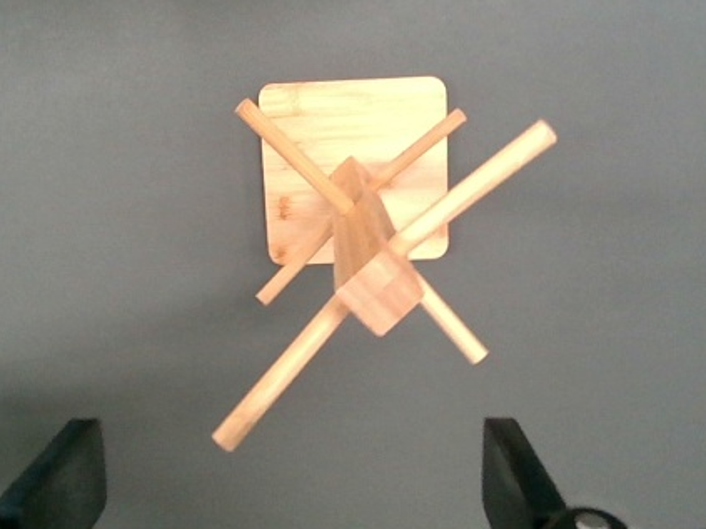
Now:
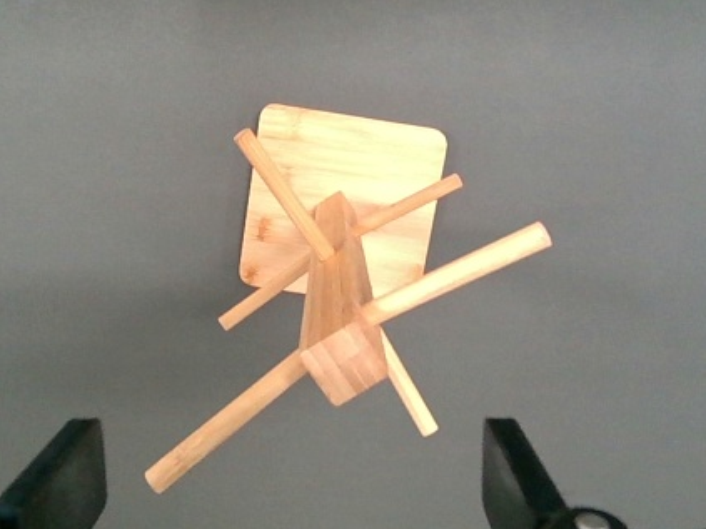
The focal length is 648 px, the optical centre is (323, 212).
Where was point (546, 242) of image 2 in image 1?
[552, 139]
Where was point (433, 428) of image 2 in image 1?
[481, 354]
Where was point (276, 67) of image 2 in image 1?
[265, 48]
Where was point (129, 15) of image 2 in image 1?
[114, 27]
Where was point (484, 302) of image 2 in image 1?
[514, 238]
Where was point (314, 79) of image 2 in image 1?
[304, 52]
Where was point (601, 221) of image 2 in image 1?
[613, 134]
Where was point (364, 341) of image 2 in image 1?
[395, 268]
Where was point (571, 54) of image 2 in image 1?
out of view
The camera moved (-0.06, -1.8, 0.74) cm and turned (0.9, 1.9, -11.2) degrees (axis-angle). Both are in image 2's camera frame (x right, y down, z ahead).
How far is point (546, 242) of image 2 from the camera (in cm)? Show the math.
In image 1: (552, 139)
Lens distortion: small
With the camera's turn undone = (552, 139) rotated by (-0.9, -1.9, 11.2) degrees = (537, 193)
Shift in y = 193 - 242 = -49 px
Pixels from centre = 193 - 212 = -19 px
Depth = (focal length * move down - pixels from centre * move ahead) / shift = (648 * (-1.8) - (-19) * 0.74) / (-49) = (-1166.4 - (-14.06)) / (-49) = -1152.34 / (-49) = 23.5 cm
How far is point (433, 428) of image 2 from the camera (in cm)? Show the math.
In image 1: (481, 354)
Lens distortion: small
With the camera's turn undone = (481, 354) rotated by (-0.9, -1.9, 11.2) degrees = (428, 390)
Shift in y = 390 - 428 = -38 px
Pixels from centre = 390 - 212 = 178 px
Depth = (focal length * move down - pixels from centre * move ahead) / shift = (648 * (-1.8) - 178 * 0.74) / (-38) = (-1166.4 - 131.72) / (-38) = -1298.12 / (-38) = 34.2 cm
